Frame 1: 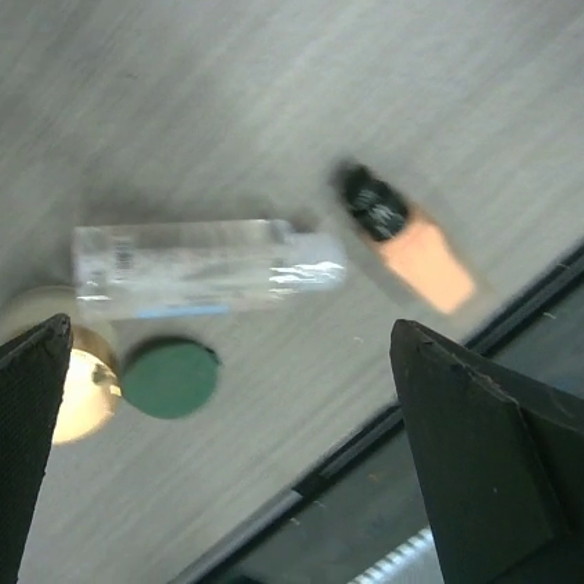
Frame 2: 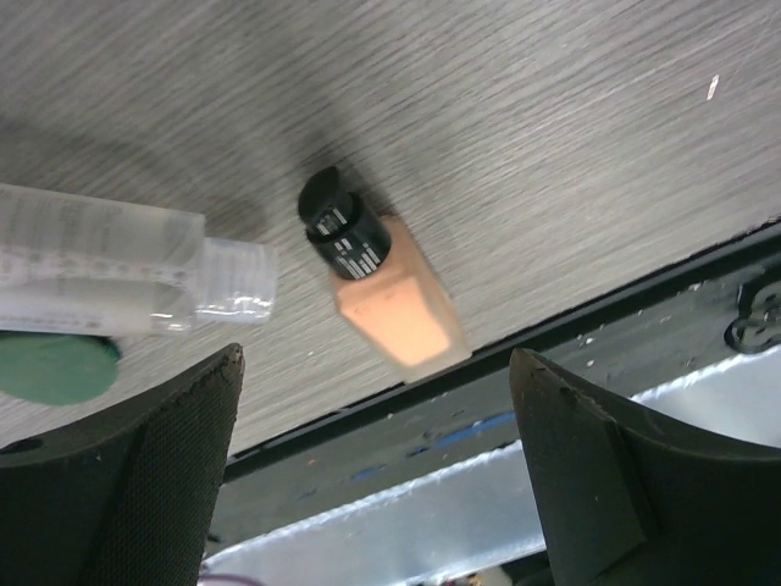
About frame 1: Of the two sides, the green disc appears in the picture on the left.
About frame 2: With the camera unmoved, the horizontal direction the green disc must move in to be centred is right.
